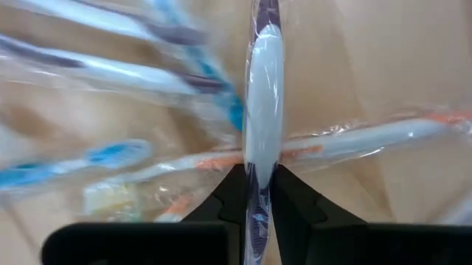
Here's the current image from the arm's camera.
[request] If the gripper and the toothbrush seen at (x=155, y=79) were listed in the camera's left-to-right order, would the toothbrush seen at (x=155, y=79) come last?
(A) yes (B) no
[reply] B
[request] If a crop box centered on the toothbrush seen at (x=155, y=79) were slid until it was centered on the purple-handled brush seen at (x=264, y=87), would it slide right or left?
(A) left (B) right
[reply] B
